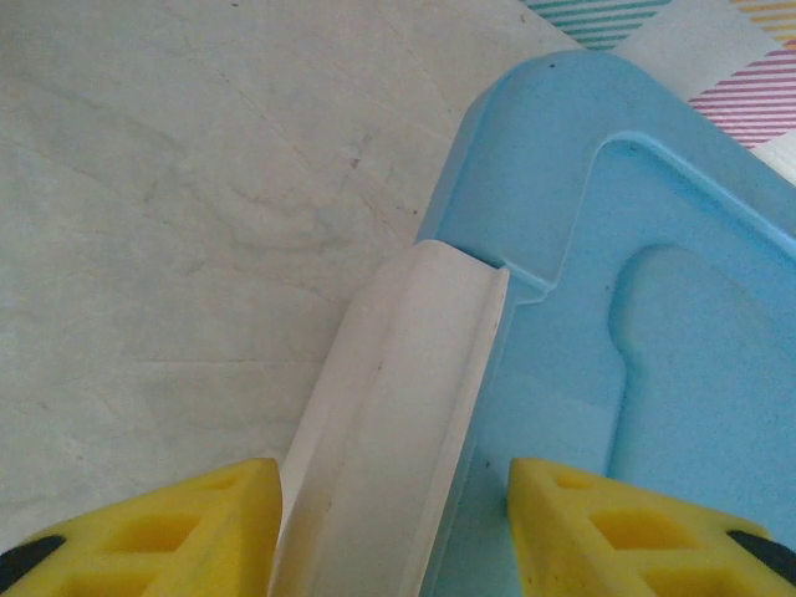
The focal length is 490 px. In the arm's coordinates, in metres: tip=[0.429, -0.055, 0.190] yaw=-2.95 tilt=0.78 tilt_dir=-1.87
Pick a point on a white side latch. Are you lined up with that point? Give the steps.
White side latch: pixel (386, 411)
Where the gripper would land if it went straight down: (395, 484)
Error right in the picture ≈ -0.004 m
Error up in the picture ≈ 0.014 m
Picture right, in the arm's axes = (cos(yaw), sin(yaw)) = (cos(-2.95), sin(-2.95)) = (-0.982, -0.190)
Picture up, in the arm's axes = (-sin(yaw), cos(yaw)) = (0.190, -0.982)
Move = error right · picture right + error up · picture up = -0.004 · (-0.982, -0.190) + 0.014 · (0.190, -0.982) = (0.007, -0.013) m
Target = tip + move = (0.429, -0.055) + (0.007, -0.013) = (0.436, -0.068) m
Distance to move = √(0.007² + (-0.013)²) = 0.015 m
Lined up (within 0.02 m)? 0.015 < 0.02, so yes
